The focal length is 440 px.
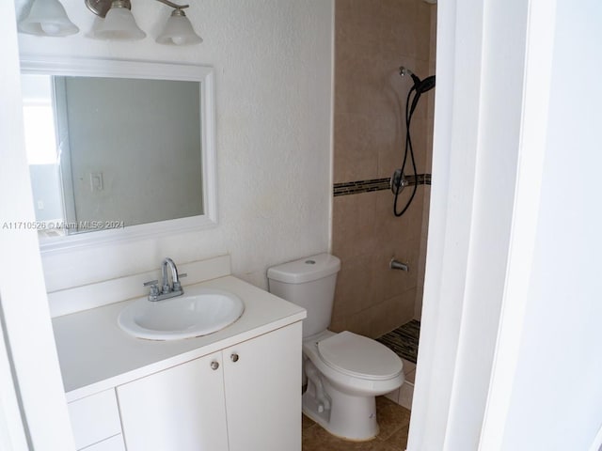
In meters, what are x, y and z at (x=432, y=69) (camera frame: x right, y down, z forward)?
(0.90, -1.07, 2.97)

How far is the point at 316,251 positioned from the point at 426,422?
1.77m

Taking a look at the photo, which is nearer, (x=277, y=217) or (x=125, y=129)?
(x=125, y=129)

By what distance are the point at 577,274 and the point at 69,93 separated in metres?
1.56

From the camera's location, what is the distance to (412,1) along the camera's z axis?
8.80 feet

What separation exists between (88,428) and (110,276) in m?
0.60

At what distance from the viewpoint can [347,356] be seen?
6.77 feet

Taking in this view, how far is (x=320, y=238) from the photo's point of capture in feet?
7.80

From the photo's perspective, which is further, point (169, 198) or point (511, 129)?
point (169, 198)

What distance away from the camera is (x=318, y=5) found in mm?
2113

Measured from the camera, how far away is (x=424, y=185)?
3070 millimetres

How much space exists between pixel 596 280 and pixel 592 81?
371mm

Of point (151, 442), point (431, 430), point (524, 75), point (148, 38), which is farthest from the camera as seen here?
point (148, 38)

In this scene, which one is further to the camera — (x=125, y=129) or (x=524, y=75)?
(x=125, y=129)

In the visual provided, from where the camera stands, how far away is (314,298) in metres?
2.15

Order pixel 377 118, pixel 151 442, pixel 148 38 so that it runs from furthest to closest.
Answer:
pixel 377 118 > pixel 148 38 > pixel 151 442

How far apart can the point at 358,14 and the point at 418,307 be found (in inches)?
80.4

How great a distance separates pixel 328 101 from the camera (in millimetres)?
2275

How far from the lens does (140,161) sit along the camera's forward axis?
170 centimetres

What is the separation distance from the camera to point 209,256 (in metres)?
1.93

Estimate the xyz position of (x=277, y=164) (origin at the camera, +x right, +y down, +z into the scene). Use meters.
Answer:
(-0.12, -0.29, 2.10)

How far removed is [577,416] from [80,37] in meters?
1.76

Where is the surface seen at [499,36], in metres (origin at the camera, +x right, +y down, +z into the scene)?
(0.20, -0.19, 0.44)
